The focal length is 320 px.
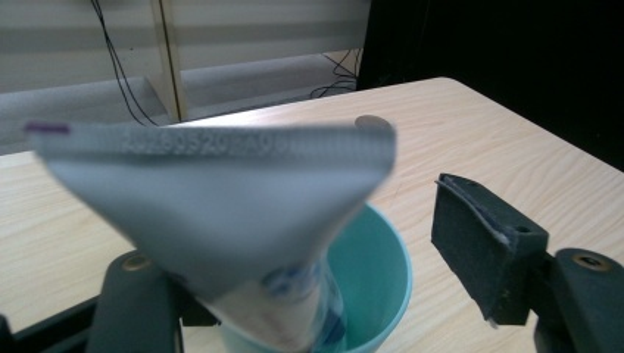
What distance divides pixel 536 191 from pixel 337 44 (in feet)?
4.753

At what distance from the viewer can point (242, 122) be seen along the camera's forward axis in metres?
0.380

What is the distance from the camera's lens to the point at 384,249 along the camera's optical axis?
157 mm

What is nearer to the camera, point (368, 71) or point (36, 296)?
point (36, 296)

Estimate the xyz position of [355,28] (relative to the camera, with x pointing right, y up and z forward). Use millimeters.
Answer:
(220, 756, 1624)

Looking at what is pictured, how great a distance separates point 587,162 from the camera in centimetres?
42.0

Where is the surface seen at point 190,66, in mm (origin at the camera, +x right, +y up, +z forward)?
(-493, 445, 1290)

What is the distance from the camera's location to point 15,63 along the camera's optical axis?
95.4 cm

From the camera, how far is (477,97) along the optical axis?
0.524 m

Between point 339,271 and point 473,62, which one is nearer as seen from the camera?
point 339,271

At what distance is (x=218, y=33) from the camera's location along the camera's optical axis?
126.3 centimetres

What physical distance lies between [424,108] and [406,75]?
2.926 ft

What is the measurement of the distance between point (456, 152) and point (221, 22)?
115.7 cm

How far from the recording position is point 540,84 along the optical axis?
902mm

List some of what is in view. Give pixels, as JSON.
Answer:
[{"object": "tube", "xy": [243, 214]}]

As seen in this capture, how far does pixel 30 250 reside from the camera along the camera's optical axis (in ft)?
0.739

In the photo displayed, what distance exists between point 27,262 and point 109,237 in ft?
0.163
